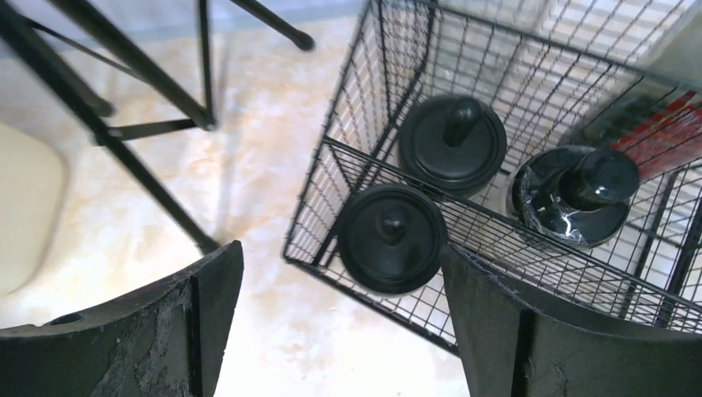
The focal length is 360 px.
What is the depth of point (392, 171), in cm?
19.8
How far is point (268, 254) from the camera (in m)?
0.36
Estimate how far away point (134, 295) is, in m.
0.09
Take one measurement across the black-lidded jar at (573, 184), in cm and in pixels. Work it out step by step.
Real size ≈ 5.3 cm
Edges: (554, 238), (587, 146)
Apparent size = √((587 − 554)² + (238 − 146)²) = 98 px
